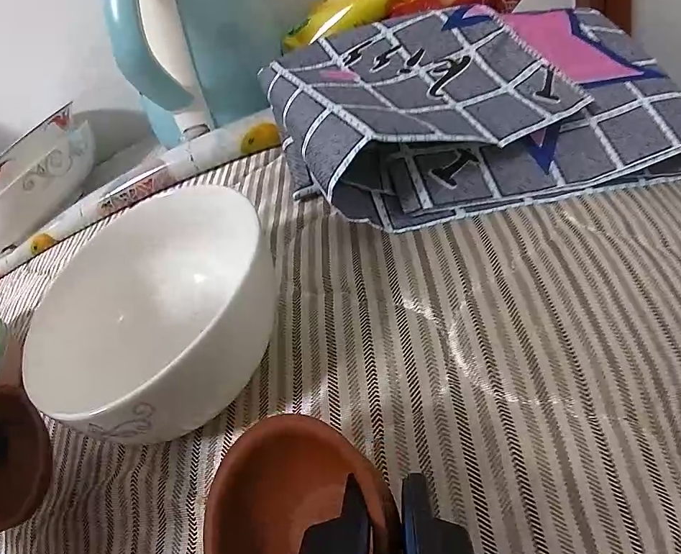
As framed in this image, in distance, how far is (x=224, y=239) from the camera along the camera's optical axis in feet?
0.64

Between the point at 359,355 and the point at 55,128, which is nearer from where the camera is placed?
the point at 359,355

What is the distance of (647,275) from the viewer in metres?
0.17

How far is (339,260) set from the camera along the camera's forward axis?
0.23m

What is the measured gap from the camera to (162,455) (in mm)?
173

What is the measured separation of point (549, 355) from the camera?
0.515 feet

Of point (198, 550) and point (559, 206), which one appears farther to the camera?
point (559, 206)

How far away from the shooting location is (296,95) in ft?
0.82

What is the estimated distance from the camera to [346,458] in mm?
110

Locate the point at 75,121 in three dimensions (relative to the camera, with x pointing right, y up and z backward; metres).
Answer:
(-0.307, 0.197, -0.429)

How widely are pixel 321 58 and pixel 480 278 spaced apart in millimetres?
201

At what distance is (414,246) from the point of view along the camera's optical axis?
0.721ft

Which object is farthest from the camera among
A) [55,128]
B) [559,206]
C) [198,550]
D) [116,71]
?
[116,71]

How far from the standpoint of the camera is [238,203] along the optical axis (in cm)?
18.3

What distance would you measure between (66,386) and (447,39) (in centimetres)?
29.9

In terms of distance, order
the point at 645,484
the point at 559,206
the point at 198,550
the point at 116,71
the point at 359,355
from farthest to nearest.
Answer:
1. the point at 116,71
2. the point at 559,206
3. the point at 359,355
4. the point at 198,550
5. the point at 645,484

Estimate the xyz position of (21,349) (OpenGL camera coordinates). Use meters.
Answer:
(-0.252, -0.040, -0.281)

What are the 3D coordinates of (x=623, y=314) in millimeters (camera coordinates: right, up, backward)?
(119, -10, -161)

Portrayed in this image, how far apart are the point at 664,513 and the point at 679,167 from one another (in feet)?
0.68

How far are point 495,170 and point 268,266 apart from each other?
0.14m

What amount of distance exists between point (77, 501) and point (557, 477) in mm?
213

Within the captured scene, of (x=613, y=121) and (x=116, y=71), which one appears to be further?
(x=116, y=71)

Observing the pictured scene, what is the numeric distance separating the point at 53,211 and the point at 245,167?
9.21 inches
